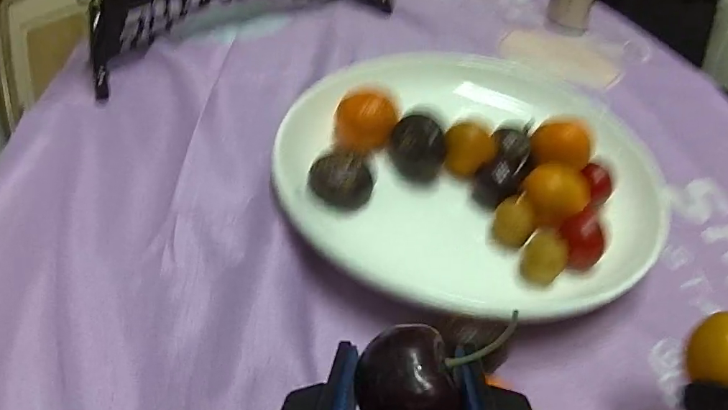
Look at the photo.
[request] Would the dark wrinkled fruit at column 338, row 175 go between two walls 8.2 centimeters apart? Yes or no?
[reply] yes
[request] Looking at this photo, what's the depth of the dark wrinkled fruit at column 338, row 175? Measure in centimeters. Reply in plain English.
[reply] Seen from the camera, the dark wrinkled fruit at column 338, row 175 lies at a depth of 25 centimeters.
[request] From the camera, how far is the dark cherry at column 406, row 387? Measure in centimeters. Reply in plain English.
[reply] The dark cherry at column 406, row 387 is at a depth of 10 centimeters.
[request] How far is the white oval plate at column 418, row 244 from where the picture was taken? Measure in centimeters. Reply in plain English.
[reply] In this image, the depth of the white oval plate at column 418, row 244 is roughly 25 centimeters.
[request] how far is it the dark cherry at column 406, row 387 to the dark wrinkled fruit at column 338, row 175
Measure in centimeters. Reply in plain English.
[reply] A string stretched from the dark cherry at column 406, row 387 to the dark wrinkled fruit at column 338, row 175 would measure 17 centimeters.
